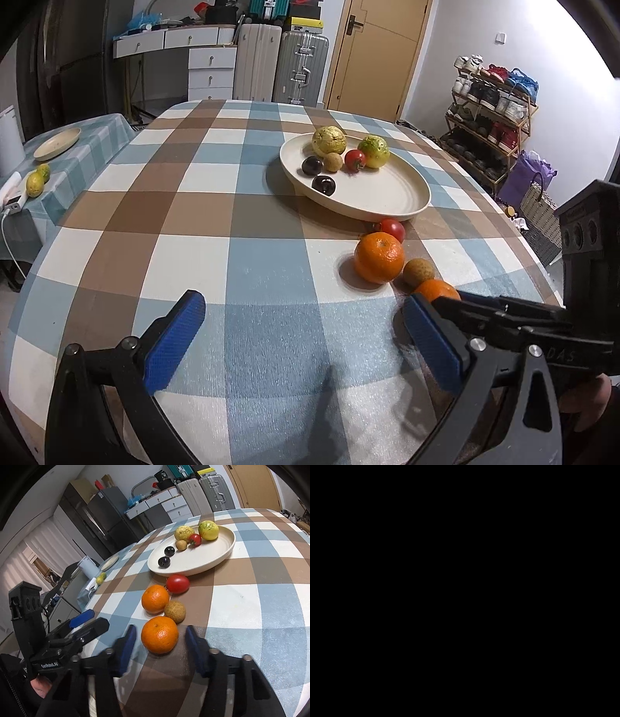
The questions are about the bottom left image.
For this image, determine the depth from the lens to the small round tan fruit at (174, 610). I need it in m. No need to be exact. 0.15 m.
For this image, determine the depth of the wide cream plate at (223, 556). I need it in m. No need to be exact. 0.16 m.
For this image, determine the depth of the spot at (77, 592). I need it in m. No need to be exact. 1.15 m.
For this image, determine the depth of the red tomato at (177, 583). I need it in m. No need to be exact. 0.18 m.
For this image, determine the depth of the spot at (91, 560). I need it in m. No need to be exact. 1.09 m.
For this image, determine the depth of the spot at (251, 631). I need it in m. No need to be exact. 0.10 m.
